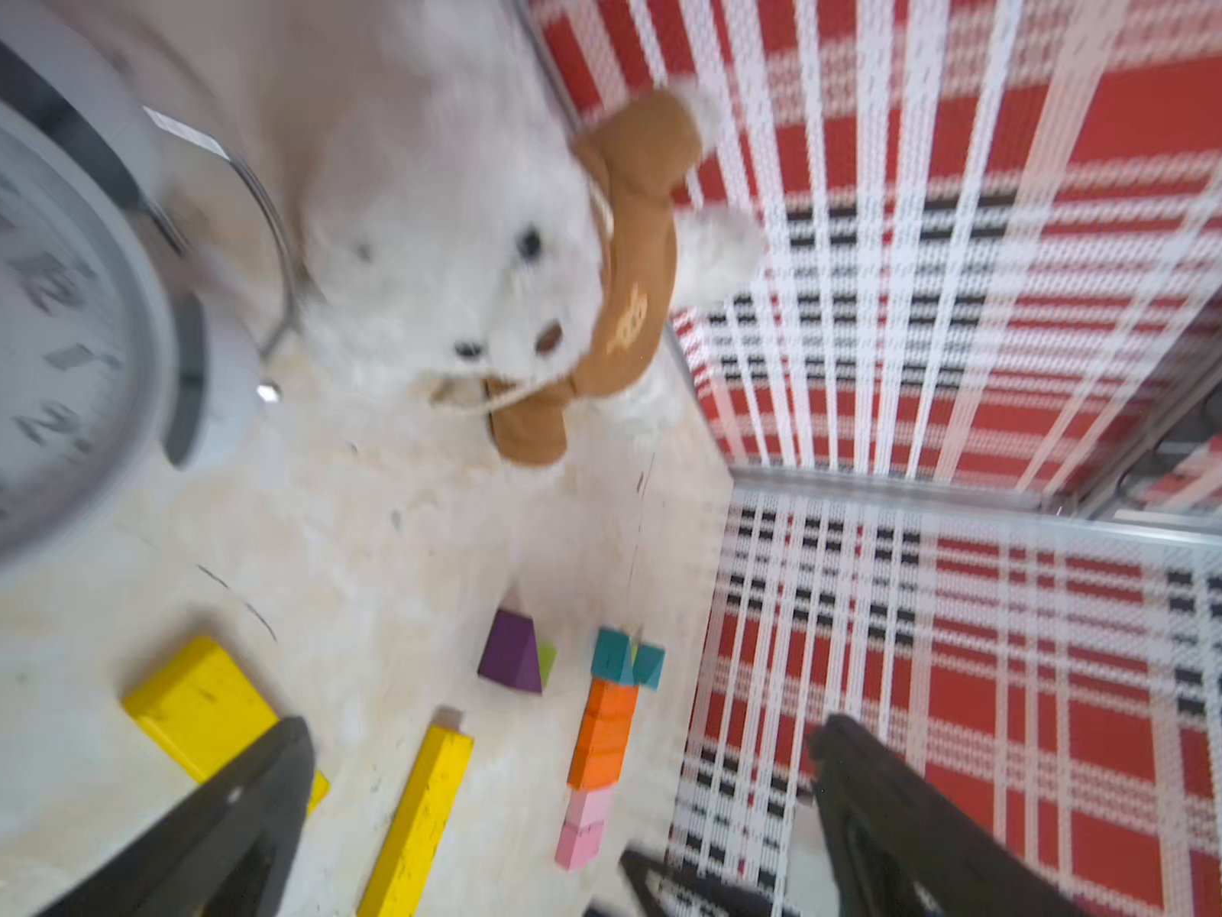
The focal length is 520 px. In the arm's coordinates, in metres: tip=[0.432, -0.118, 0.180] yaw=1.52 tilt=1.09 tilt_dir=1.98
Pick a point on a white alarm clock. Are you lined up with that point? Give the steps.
White alarm clock: at (0, 367)
Spot straight below the gripper: (156, 596)
Offset right in the image ≈ -0.044 m
Offset up in the image ≈ 0.068 m
Image right, in the arm's axes = (cos(yaw), sin(yaw)) = (cos(1.52), sin(1.52)) = (0.051, 0.999)
Image up, in the arm's axes = (-sin(yaw), cos(yaw)) = (-0.999, 0.051)
Move = offset right × image right + offset up × image up = -0.044 × (0.051, 0.999) + 0.068 × (-0.999, 0.051) = (-0.070, -0.040) m
Target = tip + move = (0.432, -0.118) + (-0.070, -0.040) = (0.362, -0.158) m
Distance to move = √((-0.070)² + (-0.040)²) = 0.081 m
Lined up (within 0.02 m)? 0.081 ≥ 0.02, so no
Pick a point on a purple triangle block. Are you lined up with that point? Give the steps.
Purple triangle block: at (509, 657)
Spot straight below the gripper: (156, 596)
Offset right in the image ≈ 0.178 m
Offset up in the image ≈ -0.084 m
Image right, in the arm's axes = (cos(yaw), sin(yaw)) = (cos(1.52), sin(1.52)) = (0.051, 0.999)
Image up, in the arm's axes = (-sin(yaw), cos(yaw)) = (-0.999, 0.051)
Move = offset right × image right + offset up × image up = 0.178 × (0.051, 0.999) + (-0.084) × (-0.999, 0.051) = (0.093, 0.174) m
Target = tip + move = (0.432, -0.118) + (0.093, 0.174) = (0.525, 0.056) m
Distance to move = √(0.093² + 0.174²) = 0.197 m
Lined up (within 0.02 m)? 0.197 ≥ 0.02, so no
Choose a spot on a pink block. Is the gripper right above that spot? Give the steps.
Pink block: at (576, 842)
Spot straight below the gripper: (156, 596)
Offset right in the image ≈ 0.294 m
Offset up in the image ≈ -0.287 m
Image right, in the arm's axes = (cos(yaw), sin(yaw)) = (cos(1.52), sin(1.52)) = (0.051, 0.999)
Image up, in the arm's axes = (-sin(yaw), cos(yaw)) = (-0.999, 0.051)
Move = offset right × image right + offset up × image up = 0.294 × (0.051, 0.999) + (-0.287) × (-0.999, 0.051) = (0.302, 0.279) m
Target = tip + move = (0.432, -0.118) + (0.302, 0.279) = (0.734, 0.161) m
Distance to move = √(0.302² + 0.279²) = 0.411 m
Lined up (within 0.02 m)? 0.411 ≥ 0.02, so no
